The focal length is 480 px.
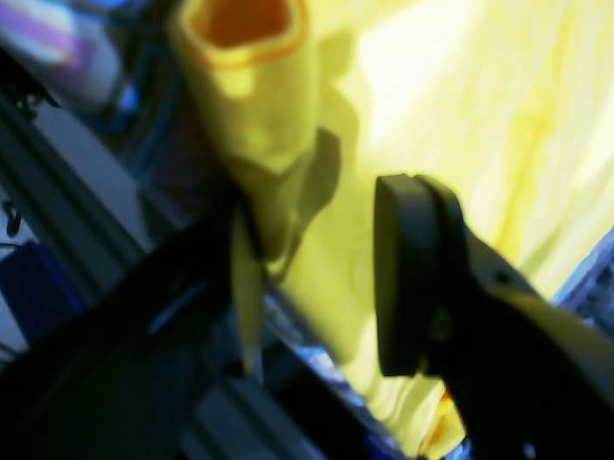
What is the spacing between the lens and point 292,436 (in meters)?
0.304

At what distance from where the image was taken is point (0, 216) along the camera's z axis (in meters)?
0.872

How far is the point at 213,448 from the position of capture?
1.026 ft

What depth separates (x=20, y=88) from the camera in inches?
23.07

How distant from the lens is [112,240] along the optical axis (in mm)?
416

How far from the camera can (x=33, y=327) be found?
0.358 metres

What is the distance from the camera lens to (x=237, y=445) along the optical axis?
309 millimetres
